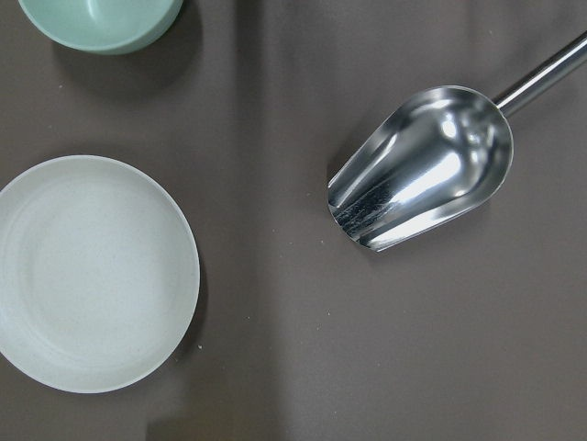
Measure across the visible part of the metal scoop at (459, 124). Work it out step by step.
Actual span: about 9.2 cm
Edge pixels: (441, 86), (492, 194)
Span in the image = sqrt((492 - 441)^2 + (194 - 86)^2) = 119 px
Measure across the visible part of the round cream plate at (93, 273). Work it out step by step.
Actual span: about 20.3 cm
Edge pixels: (100, 157), (100, 392)
Span in the image = 392 - 157 = 235 px
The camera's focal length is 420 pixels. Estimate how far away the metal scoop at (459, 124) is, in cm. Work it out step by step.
Depth = focal length * actual span / span in the image = 420 * 9.2 / 119 = 32.5 cm
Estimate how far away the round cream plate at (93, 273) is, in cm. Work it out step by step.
Depth = focal length * actual span / span in the image = 420 * 20.3 / 235 = 36.3 cm
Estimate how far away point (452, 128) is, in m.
0.329
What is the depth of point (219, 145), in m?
0.364
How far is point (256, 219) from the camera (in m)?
0.366
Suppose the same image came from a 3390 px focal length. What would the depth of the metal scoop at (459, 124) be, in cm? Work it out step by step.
Depth = focal length * actual span / span in the image = 3390 * 9.2 / 119 = 262.1 cm
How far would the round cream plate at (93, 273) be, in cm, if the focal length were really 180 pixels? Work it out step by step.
Depth = focal length * actual span / span in the image = 180 * 20.3 / 235 = 15.5 cm
